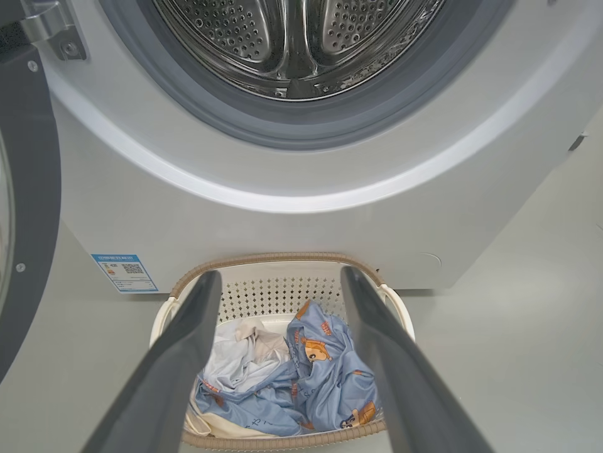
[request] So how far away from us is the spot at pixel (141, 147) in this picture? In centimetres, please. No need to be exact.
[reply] about 32 cm
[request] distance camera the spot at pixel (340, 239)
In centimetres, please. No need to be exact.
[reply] about 43 cm
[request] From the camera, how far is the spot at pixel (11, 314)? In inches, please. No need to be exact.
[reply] about 8 in
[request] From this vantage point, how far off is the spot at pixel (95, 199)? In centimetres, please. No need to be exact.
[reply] about 35 cm
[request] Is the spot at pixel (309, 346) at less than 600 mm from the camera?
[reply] yep
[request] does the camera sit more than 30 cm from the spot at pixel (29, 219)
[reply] nope
